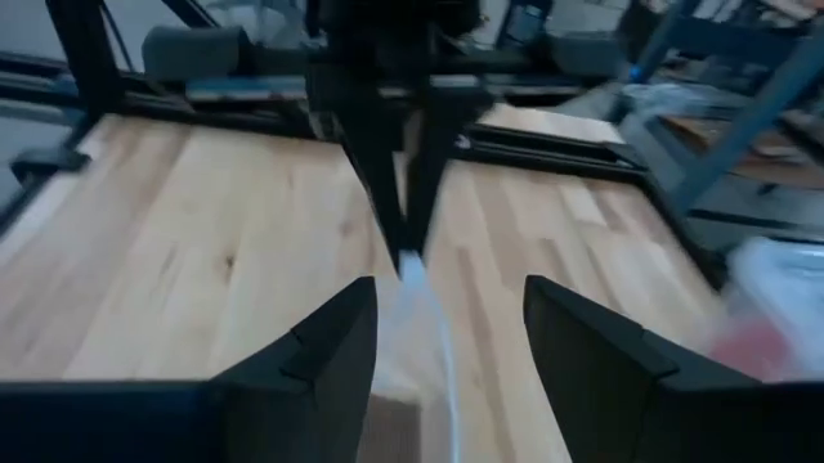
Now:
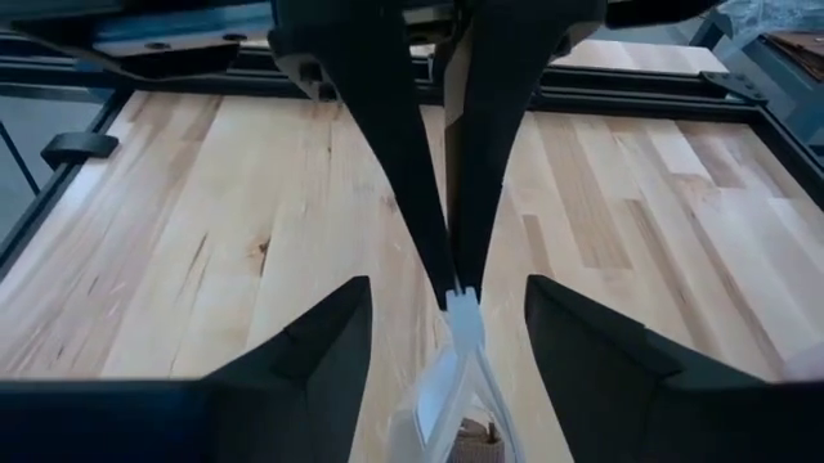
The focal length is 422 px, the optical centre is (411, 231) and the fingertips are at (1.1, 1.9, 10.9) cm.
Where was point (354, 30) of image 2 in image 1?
[361, 101]
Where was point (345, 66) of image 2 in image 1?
[353, 120]
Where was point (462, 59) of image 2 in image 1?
[423, 123]
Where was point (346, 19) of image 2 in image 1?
[357, 95]
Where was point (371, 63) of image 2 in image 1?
[368, 120]
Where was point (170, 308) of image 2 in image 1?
[140, 311]
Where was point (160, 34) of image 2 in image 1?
[227, 89]
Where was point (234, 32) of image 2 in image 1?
[280, 94]
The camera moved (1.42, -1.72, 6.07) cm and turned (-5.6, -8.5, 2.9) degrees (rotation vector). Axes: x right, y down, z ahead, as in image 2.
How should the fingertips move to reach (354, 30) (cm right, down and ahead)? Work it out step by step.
In image 1: (361, 101)
Lens distortion: small
Without the rotation = (361, 101) rotated by (5.6, 8.5, -2.9) degrees = (415, 57)
Disparity in x = 415 - 354 = 61 px
Pixels from centre = 415 - 411 = 4 px
Depth = (focal length × move right - pixels from centre × move ahead) / disparity = (422 × 1.42 - 4 × 6.07) / 61 = (599.24 - 24.28) / 61 = 574.96 / 61 = 9.4 cm
Right of the camera = (x - centre x) × depth / focal length = (354 - 411) × 9.4 / 422 = -1.3 cm
Down from the camera = (y - centre y) × depth / focal length = (30 - 231) × 9.4 / 422 = -4.5 cm
From the fingertips = (right, down, depth) - fingertips = (-1.3, -4.5, 9.4) - (1.1, 1.9, 10.9) = (-2.4, -6.4, -1.5) cm
Is that point where the fingertips would close? no
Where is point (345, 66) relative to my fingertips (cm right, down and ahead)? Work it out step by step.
In image 1: (353, 120)
Lens distortion: small
Without the rotation = (353, 120) rotated by (5.6, 8.5, -2.9) degrees = (408, 78)
Disparity in x = 408 - 345 = 63 px
Pixels from centre = 408 - 411 = -3 px
Depth = (focal length × move right - pixels from centre × move ahead) / disparity = (422 × 1.42 - (-3) × 6.07) / 63 = (599.24 - (-18.21)) / 63 = 617.45 / 63 = 9.8 cm
Right of the camera = (x - centre x) × depth / focal length = (345 - 411) × 9.8 / 422 = -1.5 cm
Down from the camera = (y - centre y) × depth / focal length = (66 - 231) × 9.8 / 422 = -3.8 cm
From the fingertips = (right, down, depth) - fingertips = (-1.5, -3.8, 9.8) - (1.1, 1.9, 10.9) = (-2.6, -5.7, -1.1) cm
Is that point where the fingertips would close? no
